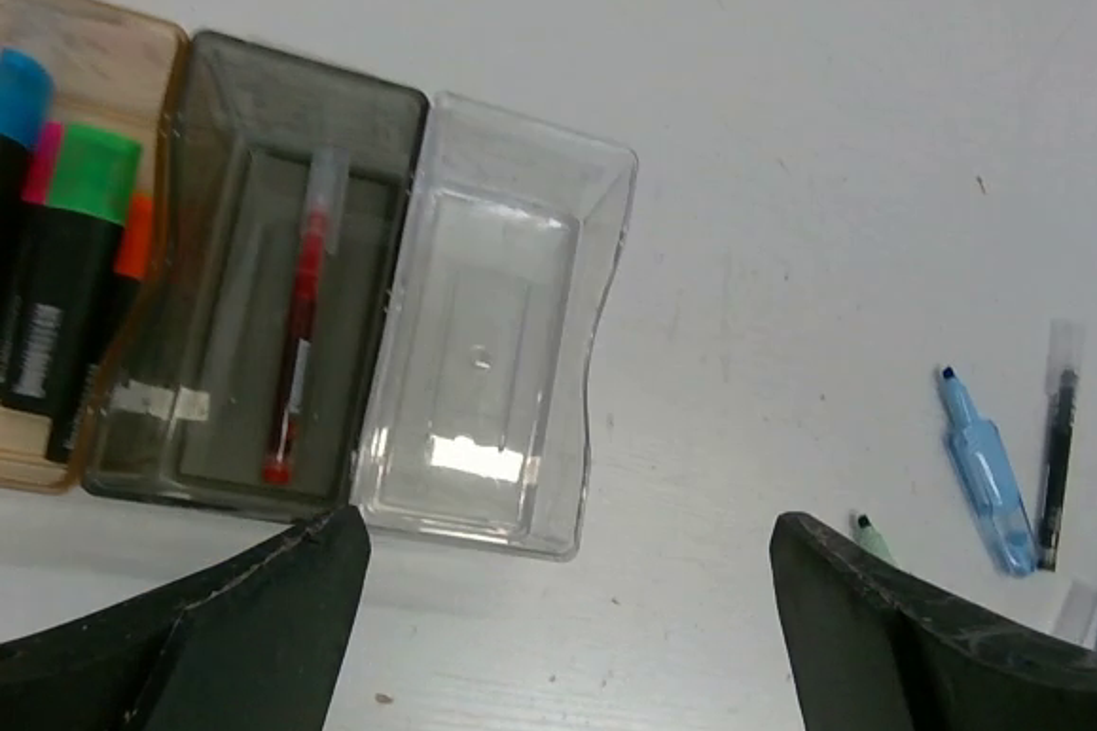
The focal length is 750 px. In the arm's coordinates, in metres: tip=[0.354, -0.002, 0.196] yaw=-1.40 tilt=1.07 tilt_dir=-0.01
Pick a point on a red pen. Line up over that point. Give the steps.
Red pen: at (330, 161)
Where the gripper would land: (457, 542)
Error right in the image ≈ -0.060 m
Error up in the image ≈ 0.158 m
Image right, in the arm's axes = (cos(yaw), sin(yaw)) = (cos(-1.40), sin(-1.40)) = (0.170, -0.985)
Image up, in the arm's axes = (-sin(yaw), cos(yaw)) = (0.985, 0.170)
Move = error right × image right + error up × image up = -0.060 × (0.170, -0.985) + 0.158 × (0.985, 0.170) = (0.145, 0.086) m
Goal = tip + move = (0.354, -0.002) + (0.145, 0.086) = (0.499, 0.084) m
Distance to move = √(0.145² + 0.086²) = 0.169 m
Lined up before the move (within 0.02 m)? 0.169 ≥ 0.02, so no
